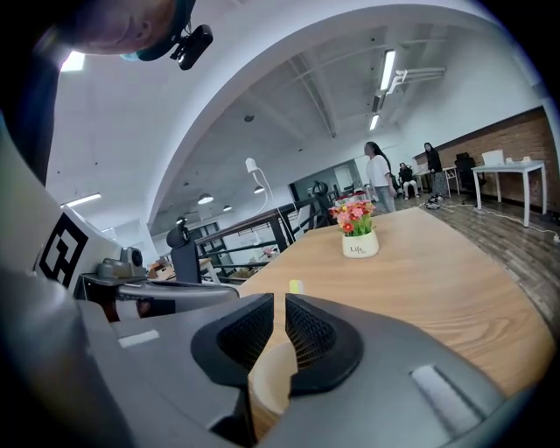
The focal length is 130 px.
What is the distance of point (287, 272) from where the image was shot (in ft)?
1.60

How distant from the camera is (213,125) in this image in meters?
2.25

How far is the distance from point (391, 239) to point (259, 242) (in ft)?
3.01

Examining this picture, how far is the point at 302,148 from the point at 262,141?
1953mm

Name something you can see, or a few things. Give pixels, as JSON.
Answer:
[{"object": "cup", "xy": [268, 383]}]

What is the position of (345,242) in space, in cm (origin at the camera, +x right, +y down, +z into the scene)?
(21.8, 5.1, 42.7)

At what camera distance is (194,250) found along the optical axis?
682 mm

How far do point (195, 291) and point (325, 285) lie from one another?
326 millimetres

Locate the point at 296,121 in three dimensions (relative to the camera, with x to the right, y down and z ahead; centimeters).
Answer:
(40.9, -302.9, 313.3)

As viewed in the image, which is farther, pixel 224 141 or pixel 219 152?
pixel 219 152

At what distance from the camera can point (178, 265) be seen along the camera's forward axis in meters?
0.81

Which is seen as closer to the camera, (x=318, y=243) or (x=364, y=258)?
(x=364, y=258)

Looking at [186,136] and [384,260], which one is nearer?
[384,260]

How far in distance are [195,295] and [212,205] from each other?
5906 millimetres

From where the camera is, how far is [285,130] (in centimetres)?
343.5

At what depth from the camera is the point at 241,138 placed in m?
3.08

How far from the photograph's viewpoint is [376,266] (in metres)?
0.32

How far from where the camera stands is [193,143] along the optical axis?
1218 mm
